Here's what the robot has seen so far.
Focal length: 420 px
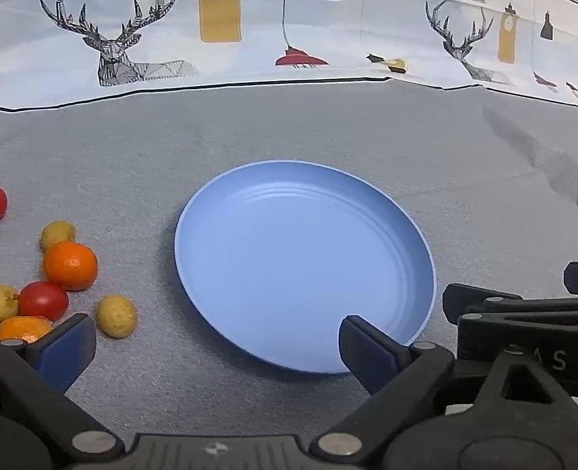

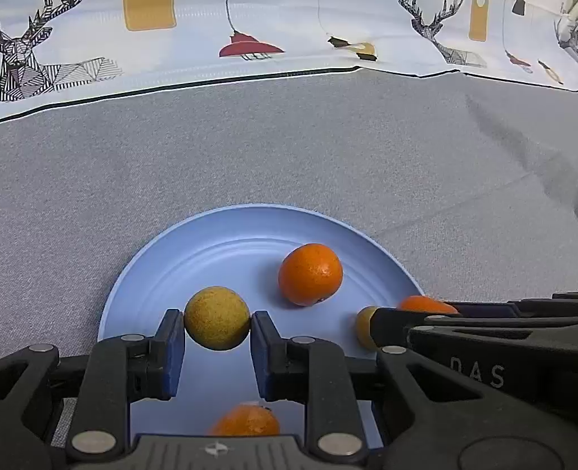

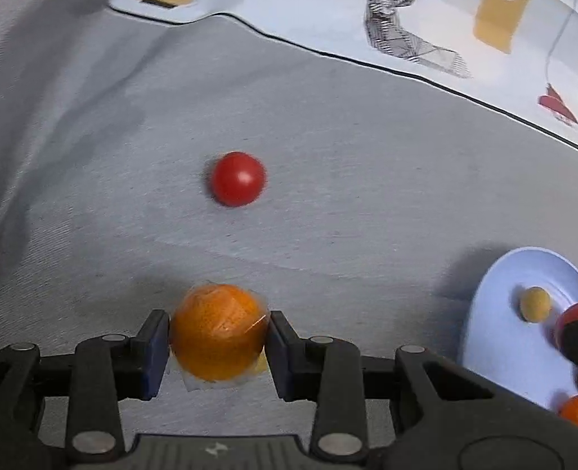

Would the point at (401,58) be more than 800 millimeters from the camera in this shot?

no

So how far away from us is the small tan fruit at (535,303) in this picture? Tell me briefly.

About 276 millimeters.

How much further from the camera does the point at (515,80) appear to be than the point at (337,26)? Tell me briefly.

The point at (515,80) is 59 millimeters farther back.

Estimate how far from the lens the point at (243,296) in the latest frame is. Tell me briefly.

About 149 millimeters.

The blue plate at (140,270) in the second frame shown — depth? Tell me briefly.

It's roughly 227 millimeters from the lens.

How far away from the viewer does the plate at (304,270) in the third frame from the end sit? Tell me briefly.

I'd say 325 millimeters.

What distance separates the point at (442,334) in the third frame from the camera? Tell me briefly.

It's 263 millimeters away.

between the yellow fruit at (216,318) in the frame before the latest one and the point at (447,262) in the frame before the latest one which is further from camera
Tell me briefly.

The point at (447,262) in the frame before the latest one is more distant.

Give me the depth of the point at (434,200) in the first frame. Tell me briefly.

Its depth is about 419 millimeters.

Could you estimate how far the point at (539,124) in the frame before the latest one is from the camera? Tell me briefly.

I'd say 558 millimeters.

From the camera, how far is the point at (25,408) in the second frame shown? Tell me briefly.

Roughly 61 millimeters from the viewpoint.

